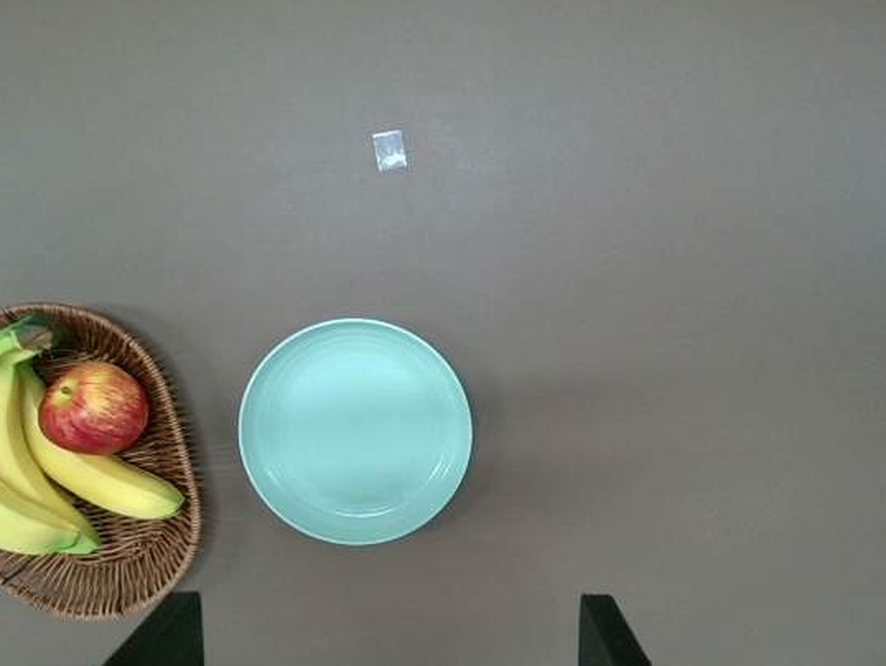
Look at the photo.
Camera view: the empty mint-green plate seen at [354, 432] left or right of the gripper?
Confirmed: left.

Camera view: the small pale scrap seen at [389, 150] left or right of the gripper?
Confirmed: left.

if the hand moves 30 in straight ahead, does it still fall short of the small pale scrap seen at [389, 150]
no

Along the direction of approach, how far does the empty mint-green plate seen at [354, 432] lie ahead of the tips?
Close to 15.7 in.

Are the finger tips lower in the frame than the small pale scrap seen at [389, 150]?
Yes.

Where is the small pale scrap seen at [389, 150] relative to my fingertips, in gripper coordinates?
Go 1.1 in left, 8.2 in up and 15.2 in forward.

